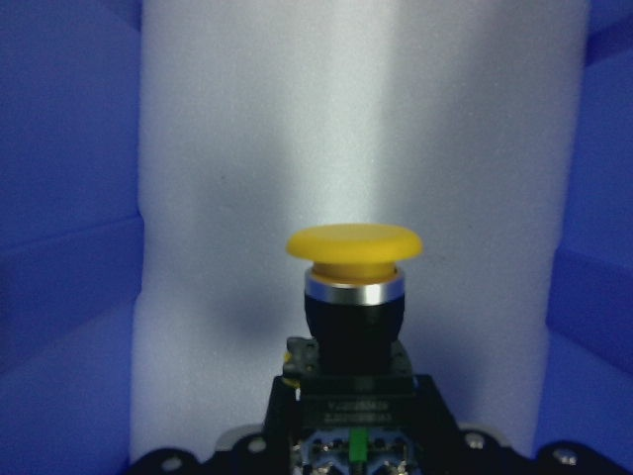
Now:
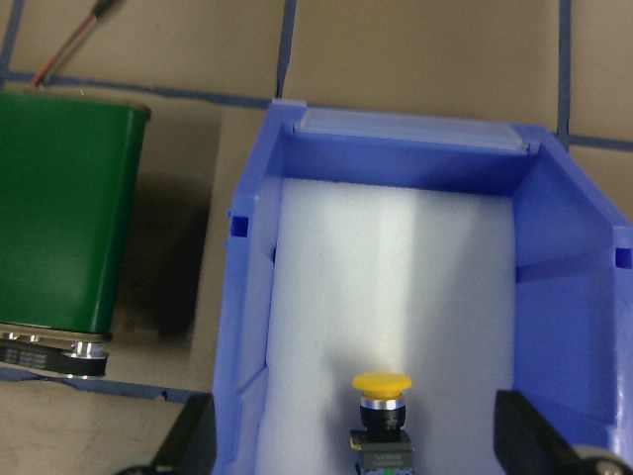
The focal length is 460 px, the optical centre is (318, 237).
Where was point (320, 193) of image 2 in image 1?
out of view
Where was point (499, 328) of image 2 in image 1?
[546, 147]
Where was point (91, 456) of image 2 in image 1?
out of view
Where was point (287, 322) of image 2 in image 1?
[169, 140]
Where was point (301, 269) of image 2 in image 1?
[189, 42]
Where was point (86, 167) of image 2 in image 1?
out of view
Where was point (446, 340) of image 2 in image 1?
[450, 170]
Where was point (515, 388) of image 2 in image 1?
[562, 248]
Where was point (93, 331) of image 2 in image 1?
out of view
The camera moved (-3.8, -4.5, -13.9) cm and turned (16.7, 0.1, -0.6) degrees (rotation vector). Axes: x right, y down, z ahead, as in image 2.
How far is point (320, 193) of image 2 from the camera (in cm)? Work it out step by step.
In image 1: out of view, so can't triangulate
Depth by eye ≈ 34.3 cm
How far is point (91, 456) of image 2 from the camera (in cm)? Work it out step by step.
In image 1: out of view, so can't triangulate
Depth by eye ≈ 34.2 cm
